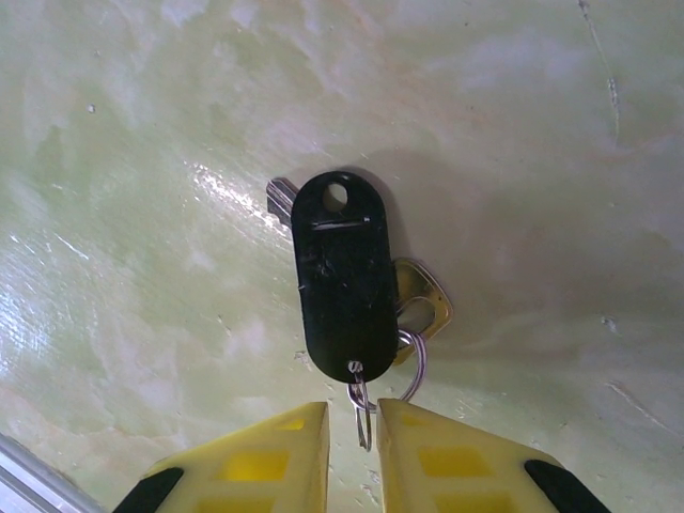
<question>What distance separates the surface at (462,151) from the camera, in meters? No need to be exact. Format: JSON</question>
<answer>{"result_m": 0.09}</answer>
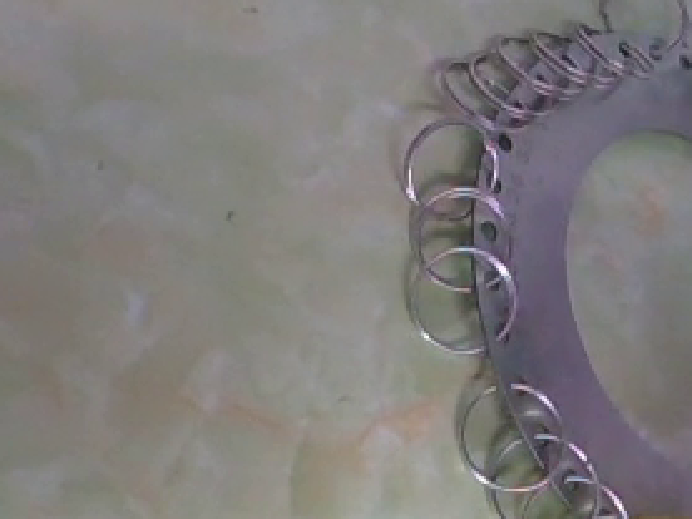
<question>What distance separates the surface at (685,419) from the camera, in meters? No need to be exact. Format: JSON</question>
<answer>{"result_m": 0.25}</answer>
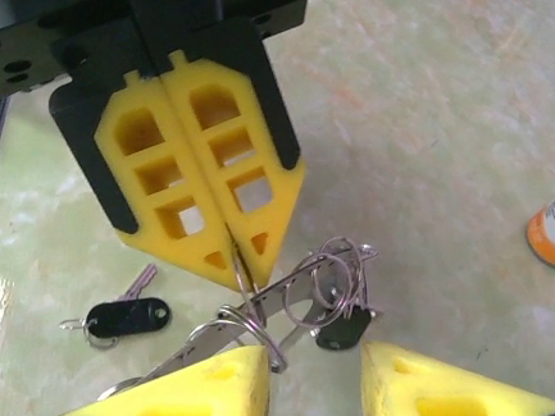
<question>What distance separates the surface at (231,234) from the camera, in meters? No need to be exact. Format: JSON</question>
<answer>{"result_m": 0.13}</answer>
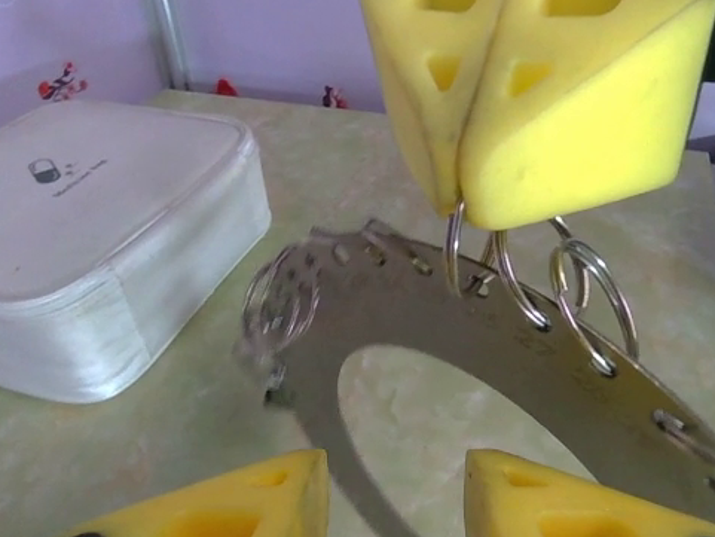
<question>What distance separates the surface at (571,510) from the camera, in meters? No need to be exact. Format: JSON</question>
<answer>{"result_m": 0.07}</answer>
